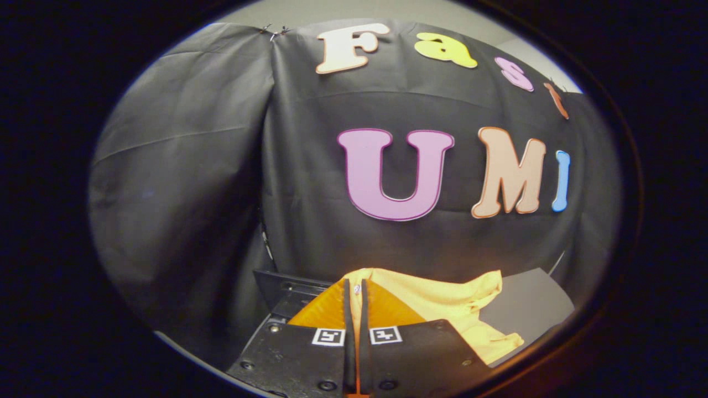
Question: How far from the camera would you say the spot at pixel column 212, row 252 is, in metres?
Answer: 0.339 m

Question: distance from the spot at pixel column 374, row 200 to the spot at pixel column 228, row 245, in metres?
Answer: 0.440 m

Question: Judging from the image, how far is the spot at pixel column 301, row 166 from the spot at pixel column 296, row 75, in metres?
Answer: 0.362 m

